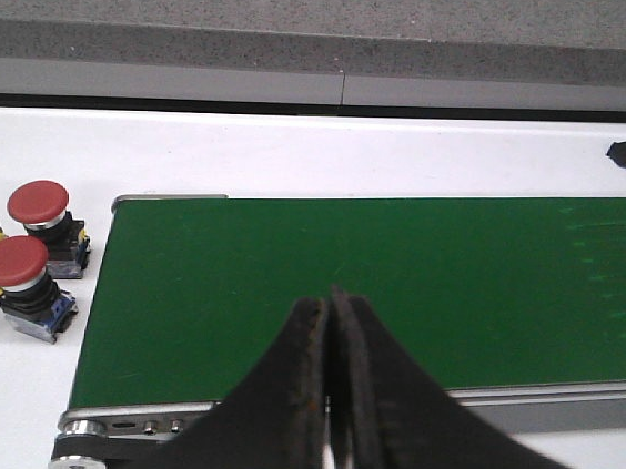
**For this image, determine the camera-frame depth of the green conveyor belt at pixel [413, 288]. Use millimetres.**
354 mm

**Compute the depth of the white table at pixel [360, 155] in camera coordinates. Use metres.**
0.535 m

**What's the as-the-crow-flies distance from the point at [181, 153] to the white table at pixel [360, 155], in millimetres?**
173 mm

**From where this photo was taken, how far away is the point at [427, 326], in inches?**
13.3 in

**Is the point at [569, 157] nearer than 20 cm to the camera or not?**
no

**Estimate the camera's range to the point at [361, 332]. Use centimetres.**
9.4 cm

